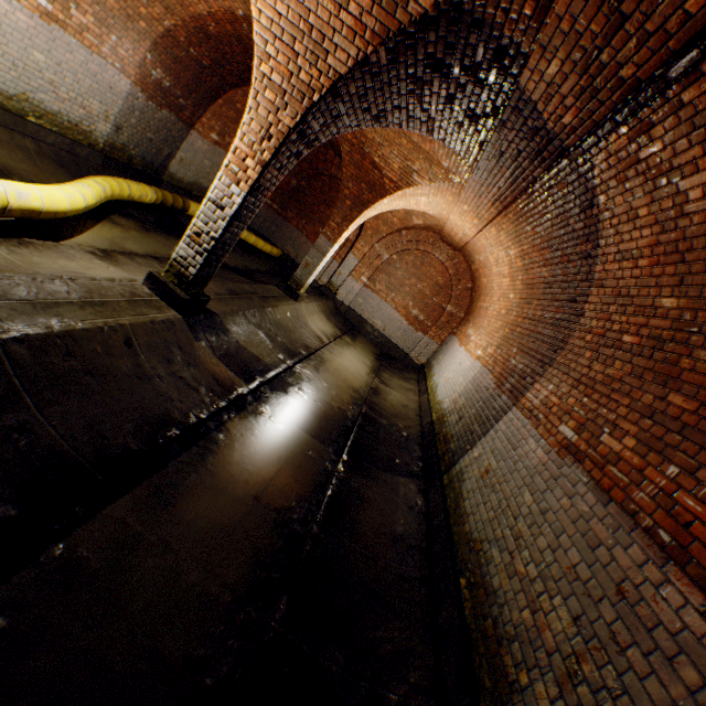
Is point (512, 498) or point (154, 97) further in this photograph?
point (154, 97)

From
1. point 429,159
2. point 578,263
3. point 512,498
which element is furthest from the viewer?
point 429,159

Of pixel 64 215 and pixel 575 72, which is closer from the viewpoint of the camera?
pixel 575 72

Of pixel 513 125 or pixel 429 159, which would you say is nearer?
pixel 513 125

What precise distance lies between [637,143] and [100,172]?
379 inches

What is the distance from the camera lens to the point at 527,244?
21.1 ft

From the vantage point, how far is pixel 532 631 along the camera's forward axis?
8.34 feet

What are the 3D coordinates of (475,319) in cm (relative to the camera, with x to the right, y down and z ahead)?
(384, -105, 1102)

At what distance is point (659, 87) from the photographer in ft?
8.35

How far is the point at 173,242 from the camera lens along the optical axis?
28.0ft

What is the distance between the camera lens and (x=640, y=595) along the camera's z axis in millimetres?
2109

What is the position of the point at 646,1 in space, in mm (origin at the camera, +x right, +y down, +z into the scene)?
(1711, -2045, 2055)

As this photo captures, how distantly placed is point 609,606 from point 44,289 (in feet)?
17.1

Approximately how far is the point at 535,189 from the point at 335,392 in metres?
5.04

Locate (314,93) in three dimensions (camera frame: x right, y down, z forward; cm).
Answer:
(-42, -284, 386)

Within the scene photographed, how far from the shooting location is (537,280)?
627cm

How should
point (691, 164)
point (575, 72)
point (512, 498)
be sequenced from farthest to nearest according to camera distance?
point (512, 498), point (575, 72), point (691, 164)

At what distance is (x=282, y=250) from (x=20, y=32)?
9.70 metres

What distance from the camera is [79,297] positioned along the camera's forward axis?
3.65 meters

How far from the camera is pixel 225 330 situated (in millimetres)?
5652

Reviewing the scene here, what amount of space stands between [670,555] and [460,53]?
4385 millimetres

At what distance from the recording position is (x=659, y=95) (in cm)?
258

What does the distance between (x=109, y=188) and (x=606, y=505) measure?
334 inches
